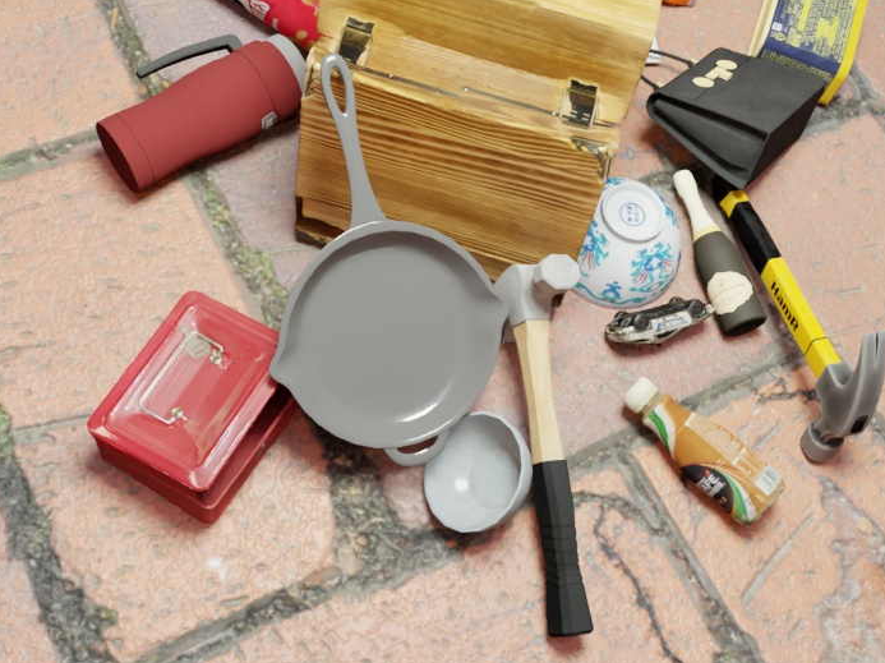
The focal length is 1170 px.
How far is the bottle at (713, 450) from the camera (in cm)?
110.0
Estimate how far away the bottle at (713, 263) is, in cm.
121.1
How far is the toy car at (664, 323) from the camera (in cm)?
116.0
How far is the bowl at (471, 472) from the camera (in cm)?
103.5
